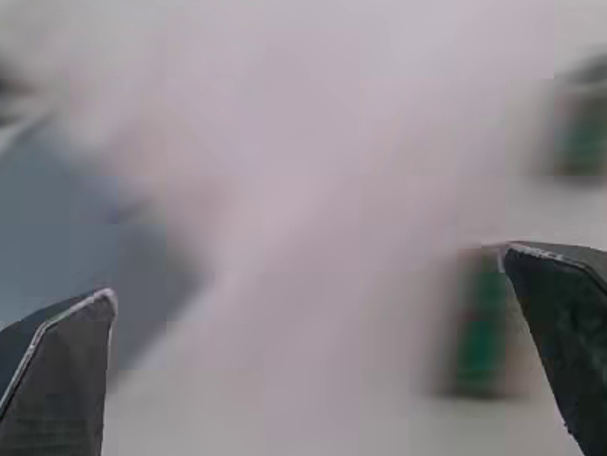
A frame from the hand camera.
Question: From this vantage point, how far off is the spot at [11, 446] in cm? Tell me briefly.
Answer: Estimated at 6.2 cm.

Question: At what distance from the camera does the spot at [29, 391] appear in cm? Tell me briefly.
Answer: Roughly 6.8 cm.

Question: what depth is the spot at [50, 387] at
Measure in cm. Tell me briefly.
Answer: Somewhere near 7.3 cm.

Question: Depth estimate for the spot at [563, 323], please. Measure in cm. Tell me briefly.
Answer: I'd say 8.6 cm.

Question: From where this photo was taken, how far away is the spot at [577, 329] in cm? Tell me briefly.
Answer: I'd say 8.2 cm.

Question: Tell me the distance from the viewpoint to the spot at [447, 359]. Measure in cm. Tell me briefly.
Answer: About 19.1 cm from the camera.

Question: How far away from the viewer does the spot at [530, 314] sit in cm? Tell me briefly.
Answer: Around 9.6 cm.

